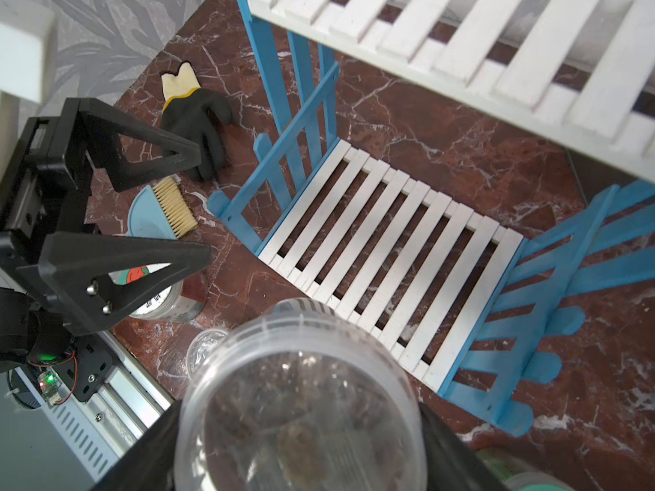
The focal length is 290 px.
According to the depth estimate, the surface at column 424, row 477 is 7.3 centimetres from the camera.
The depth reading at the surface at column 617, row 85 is 14.2 centimetres.
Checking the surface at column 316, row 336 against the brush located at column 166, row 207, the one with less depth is the surface at column 316, row 336.
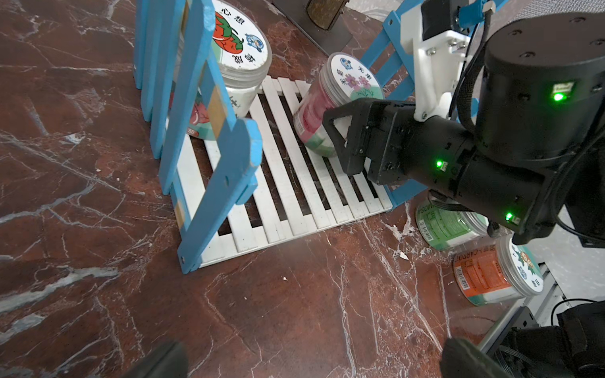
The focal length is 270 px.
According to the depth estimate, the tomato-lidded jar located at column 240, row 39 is 23.6 centimetres from the camera.
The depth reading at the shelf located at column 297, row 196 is 31.7 centimetres.
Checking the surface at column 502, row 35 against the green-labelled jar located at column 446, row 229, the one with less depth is the surface at column 502, row 35.
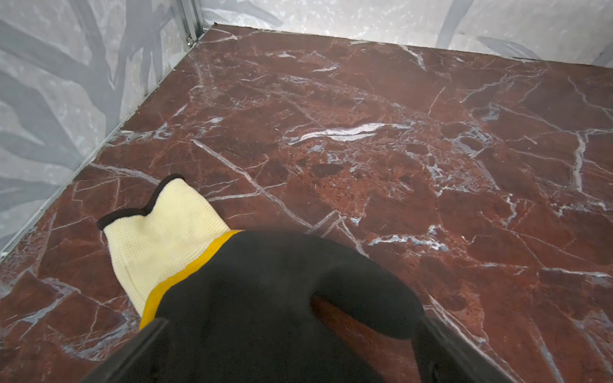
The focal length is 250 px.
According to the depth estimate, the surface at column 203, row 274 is 15.0 centimetres from the camera.
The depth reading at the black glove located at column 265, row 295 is 13.4 centimetres.
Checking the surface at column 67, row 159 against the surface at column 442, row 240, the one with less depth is the surface at column 442, row 240.
